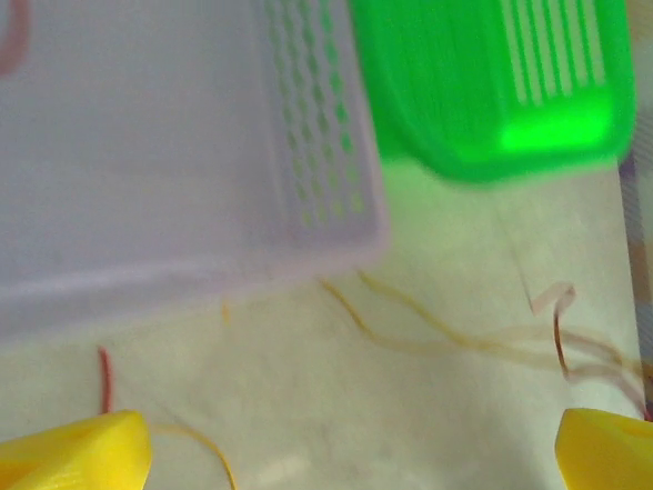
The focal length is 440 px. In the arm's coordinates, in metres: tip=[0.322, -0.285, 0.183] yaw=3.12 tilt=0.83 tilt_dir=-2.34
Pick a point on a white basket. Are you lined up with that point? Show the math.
White basket: at (189, 155)
Where the gripper would land if lowered vertically: (162, 370)
Offset right in the image: about 0.007 m
Offset up in the image: about 0.112 m
Image right, in the arm's axes = (cos(yaw), sin(yaw)) = (cos(3.12), sin(3.12)) = (-1.000, 0.022)
Image up, in the arm's axes = (-sin(yaw), cos(yaw)) = (-0.022, -1.000)
Move = offset right * image right + offset up * image up = 0.007 * (-1.000, 0.022) + 0.112 * (-0.022, -1.000) = (-0.009, -0.112) m
New position = tip + move = (0.322, -0.285) + (-0.009, -0.112) = (0.313, -0.397) m
Length of the move = sqrt((-0.009)^2 + (-0.112)^2) = 0.112 m
Lined up (within 0.02 m)? 0.112 >= 0.02, so no
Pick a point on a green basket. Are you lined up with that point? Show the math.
Green basket: at (492, 91)
Where the gripper would land if lowered vertically: (162, 370)
Offset right in the image: about 0.261 m
Offset up in the image: about 0.224 m
Image right, in the arm's axes = (cos(yaw), sin(yaw)) = (cos(3.12), sin(3.12)) = (-1.000, 0.022)
Image up, in the arm's axes = (-sin(yaw), cos(yaw)) = (-0.022, -1.000)
Move = offset right * image right + offset up * image up = 0.261 * (-1.000, 0.022) + 0.224 * (-0.022, -1.000) = (-0.266, -0.218) m
New position = tip + move = (0.322, -0.285) + (-0.266, -0.218) = (0.056, -0.503) m
Length of the move = sqrt((-0.266)^2 + (-0.218)^2) = 0.344 m
Lined up (within 0.02 m)? 0.344 >= 0.02, so no
